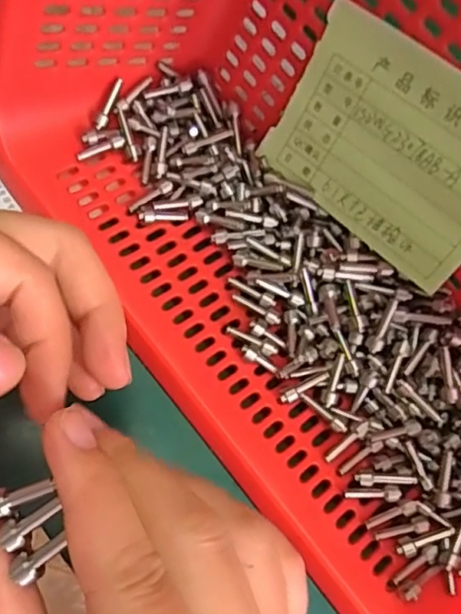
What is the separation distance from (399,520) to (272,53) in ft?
0.66

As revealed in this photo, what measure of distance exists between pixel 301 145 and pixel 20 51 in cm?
11.9

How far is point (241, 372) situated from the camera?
250mm

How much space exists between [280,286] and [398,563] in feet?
0.40

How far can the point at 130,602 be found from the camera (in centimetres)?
11.6

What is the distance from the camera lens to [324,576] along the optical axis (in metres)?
0.23

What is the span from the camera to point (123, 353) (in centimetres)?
17.9

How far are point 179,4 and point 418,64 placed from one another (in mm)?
99

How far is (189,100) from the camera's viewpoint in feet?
0.95

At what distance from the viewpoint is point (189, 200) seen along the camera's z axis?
274 millimetres

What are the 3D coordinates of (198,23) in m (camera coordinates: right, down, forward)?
(-0.017, -0.119, 0.279)

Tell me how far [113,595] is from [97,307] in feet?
0.30

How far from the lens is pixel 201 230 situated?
0.27m

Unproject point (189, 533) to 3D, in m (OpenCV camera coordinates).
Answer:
(-0.010, 0.054, 0.134)

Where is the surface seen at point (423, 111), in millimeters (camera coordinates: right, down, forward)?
(67, -67, 241)

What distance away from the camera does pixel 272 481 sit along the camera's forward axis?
23.3cm

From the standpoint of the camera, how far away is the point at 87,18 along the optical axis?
0.798 ft
